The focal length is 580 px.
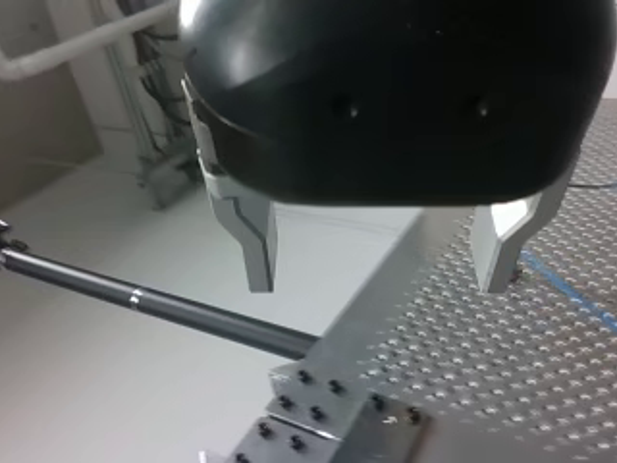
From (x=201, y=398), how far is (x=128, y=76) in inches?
48.14

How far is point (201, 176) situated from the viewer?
2.425m

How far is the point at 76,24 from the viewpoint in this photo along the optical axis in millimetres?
2491

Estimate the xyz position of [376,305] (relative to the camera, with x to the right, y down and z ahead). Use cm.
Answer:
(6.6, 7.2, 56.0)

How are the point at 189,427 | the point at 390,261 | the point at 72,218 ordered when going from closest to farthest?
the point at 390,261 → the point at 189,427 → the point at 72,218

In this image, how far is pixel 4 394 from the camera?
62.29 inches

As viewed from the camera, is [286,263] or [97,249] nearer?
[286,263]

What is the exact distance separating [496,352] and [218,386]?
1.109 m

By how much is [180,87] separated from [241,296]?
93.1 cm

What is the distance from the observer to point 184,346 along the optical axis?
1.629m

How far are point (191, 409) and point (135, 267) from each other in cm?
71.3

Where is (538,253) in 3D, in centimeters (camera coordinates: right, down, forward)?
(23.5, 2.3, 58.9)

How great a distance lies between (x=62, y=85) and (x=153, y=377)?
5.251 feet

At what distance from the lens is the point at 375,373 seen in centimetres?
48.7

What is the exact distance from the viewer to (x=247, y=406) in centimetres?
141.2

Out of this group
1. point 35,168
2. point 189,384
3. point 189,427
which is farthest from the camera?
point 35,168

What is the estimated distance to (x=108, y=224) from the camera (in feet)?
7.465

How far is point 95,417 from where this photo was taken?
4.799 feet

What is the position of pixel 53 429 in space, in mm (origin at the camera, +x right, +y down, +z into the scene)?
(-625, 485, 1456)

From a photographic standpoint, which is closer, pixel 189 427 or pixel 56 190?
pixel 189 427

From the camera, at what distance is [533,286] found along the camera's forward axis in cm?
54.8

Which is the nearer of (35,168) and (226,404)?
(226,404)

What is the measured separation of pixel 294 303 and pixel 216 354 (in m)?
0.260
